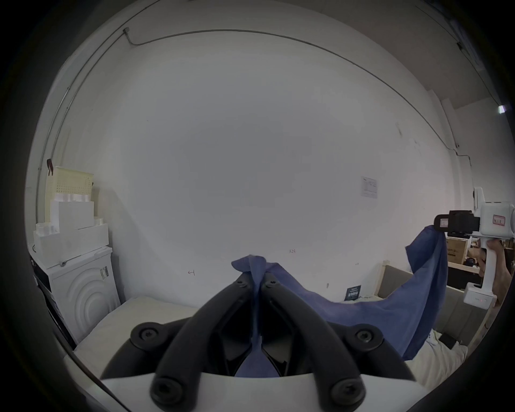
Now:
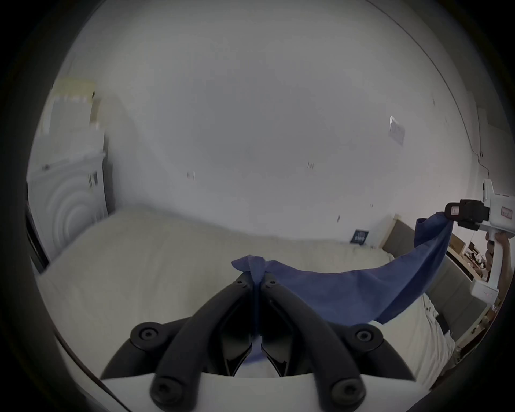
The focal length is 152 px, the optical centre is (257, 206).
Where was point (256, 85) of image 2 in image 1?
[234, 191]
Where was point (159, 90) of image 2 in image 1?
[152, 197]
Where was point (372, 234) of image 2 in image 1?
[364, 286]
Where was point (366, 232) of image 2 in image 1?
[358, 287]
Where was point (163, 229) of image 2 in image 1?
[174, 320]
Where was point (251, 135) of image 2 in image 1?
[236, 238]
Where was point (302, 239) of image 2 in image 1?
hidden
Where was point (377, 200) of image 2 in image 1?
[362, 257]
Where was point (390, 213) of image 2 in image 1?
[378, 261]
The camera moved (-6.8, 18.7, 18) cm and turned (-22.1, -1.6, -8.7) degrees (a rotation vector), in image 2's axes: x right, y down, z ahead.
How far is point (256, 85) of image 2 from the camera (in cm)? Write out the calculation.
Same point in image 1: (234, 191)
Lens distortion: too large to triangulate
Estimated depth ≈ 62.5 cm
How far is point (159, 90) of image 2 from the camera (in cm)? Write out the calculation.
Same point in image 1: (152, 197)
Lens distortion: too large to triangulate
Estimated depth ≈ 57.3 cm
